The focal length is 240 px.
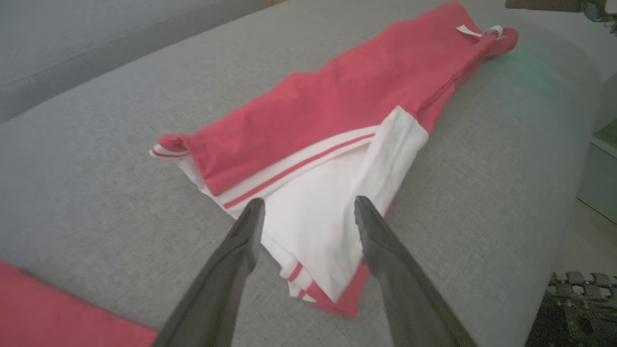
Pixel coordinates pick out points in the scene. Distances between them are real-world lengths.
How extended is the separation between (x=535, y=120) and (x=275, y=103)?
302 millimetres

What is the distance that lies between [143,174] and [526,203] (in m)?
0.33

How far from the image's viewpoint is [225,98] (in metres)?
0.23

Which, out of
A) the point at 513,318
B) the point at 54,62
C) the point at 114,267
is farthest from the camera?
the point at 54,62

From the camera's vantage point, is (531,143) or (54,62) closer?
(531,143)

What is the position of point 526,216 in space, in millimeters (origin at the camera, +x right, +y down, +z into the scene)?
(197, 30, 205)

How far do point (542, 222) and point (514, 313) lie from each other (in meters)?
0.10

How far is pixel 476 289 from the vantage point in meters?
0.17

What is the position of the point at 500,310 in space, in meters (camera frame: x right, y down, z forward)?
(0.142, 0.094, 0.167)

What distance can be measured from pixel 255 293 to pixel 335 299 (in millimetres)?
52

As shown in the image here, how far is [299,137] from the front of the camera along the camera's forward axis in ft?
0.58

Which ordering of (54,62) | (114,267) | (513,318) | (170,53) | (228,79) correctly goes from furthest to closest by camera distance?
(54,62)
(170,53)
(228,79)
(513,318)
(114,267)

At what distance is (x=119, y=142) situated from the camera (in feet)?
0.65

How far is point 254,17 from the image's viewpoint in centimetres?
34.3

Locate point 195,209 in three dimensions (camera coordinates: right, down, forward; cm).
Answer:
(-8.1, 1.9, 16.8)

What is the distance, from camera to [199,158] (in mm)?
146

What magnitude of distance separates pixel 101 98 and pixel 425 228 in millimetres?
332

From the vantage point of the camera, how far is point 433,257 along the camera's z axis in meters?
0.17

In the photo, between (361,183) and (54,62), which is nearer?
(361,183)

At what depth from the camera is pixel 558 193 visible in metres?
0.23

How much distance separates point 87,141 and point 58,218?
0.07 m

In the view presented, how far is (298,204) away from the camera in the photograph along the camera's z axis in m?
0.16

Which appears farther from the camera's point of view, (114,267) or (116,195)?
(116,195)
